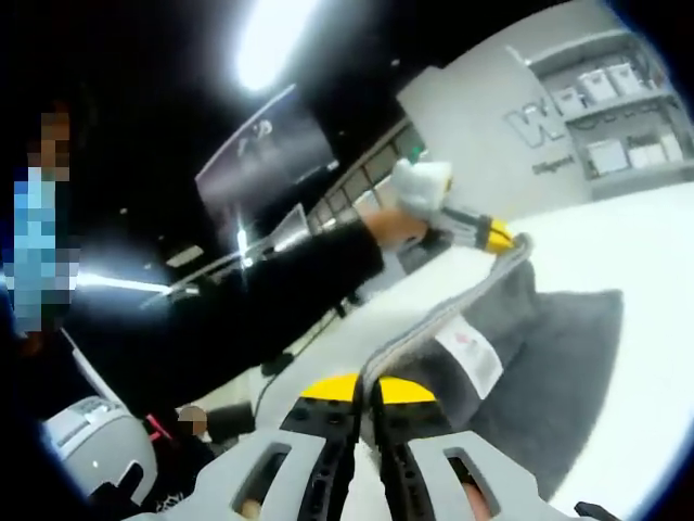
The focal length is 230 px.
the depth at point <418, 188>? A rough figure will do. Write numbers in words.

Fourteen inches

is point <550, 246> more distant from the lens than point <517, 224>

No

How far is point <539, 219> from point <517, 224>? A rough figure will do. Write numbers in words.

Three inches

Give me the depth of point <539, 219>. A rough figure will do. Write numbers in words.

Nineteen inches

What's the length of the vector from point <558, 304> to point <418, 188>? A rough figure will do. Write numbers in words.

Eleven inches

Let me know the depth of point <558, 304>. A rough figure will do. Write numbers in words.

Seven inches

